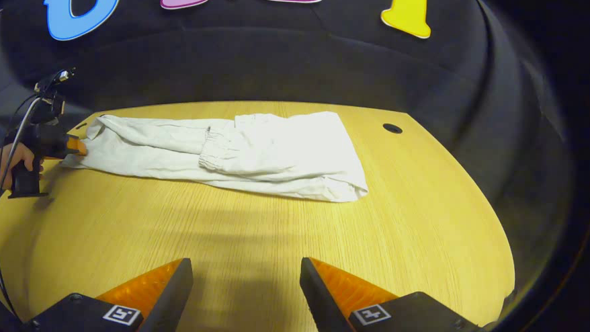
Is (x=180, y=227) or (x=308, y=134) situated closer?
(x=180, y=227)

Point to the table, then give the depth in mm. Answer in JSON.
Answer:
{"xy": [245, 246], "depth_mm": 226}

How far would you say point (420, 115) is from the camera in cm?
65.0

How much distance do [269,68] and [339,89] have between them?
0.206 meters

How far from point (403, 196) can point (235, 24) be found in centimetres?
52.0

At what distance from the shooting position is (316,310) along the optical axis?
0.098m

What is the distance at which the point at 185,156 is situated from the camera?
328 mm

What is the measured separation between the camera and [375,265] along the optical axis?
8.81 inches

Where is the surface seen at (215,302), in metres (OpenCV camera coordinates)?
(-0.070, 0.155, 0.162)

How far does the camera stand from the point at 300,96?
57.7cm

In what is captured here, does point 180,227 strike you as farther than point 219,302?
Yes

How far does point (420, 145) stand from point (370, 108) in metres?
0.219

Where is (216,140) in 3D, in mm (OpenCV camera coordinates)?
(-128, -49, 335)

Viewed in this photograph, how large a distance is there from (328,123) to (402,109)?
0.398m

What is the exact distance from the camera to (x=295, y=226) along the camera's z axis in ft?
0.854

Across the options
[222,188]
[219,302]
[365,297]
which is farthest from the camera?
[222,188]

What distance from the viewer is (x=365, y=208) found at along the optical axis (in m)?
0.300

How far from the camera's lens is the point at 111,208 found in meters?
0.222

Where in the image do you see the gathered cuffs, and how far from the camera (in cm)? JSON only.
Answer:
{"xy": [212, 148], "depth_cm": 31.6}
